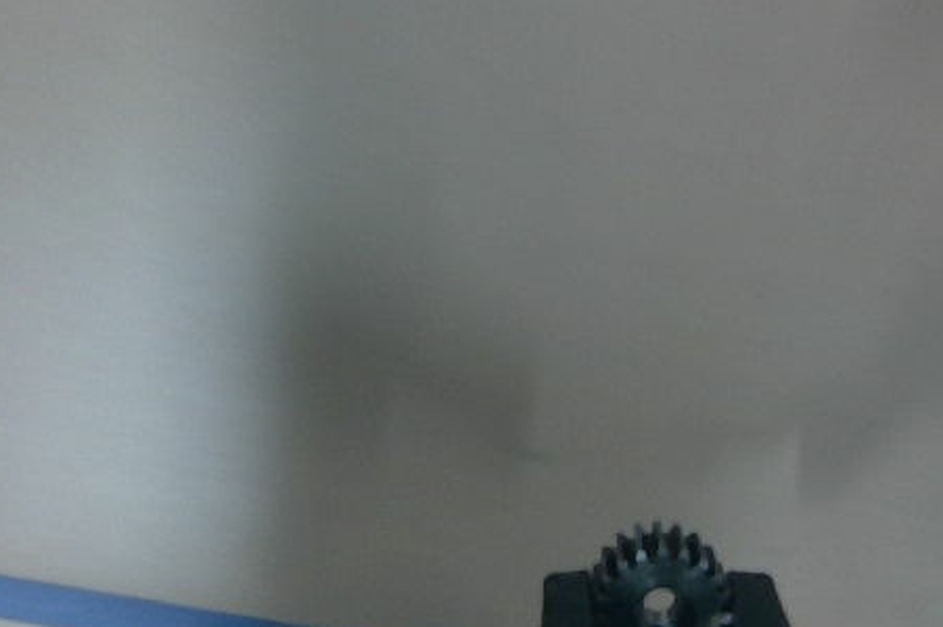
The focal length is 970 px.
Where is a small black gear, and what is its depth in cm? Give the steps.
Position in the image: (663, 590)
Opposite edges: (594, 601), (728, 601)
Span in the image = 728 - 594 = 134 px
True span ≈ 2.0 cm
Distance from the camera = focal length × true span / span in the image = 970 × 2.0 / 134 = 14.5 cm
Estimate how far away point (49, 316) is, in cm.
18.4
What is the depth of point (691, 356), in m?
0.181
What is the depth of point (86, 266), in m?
0.182
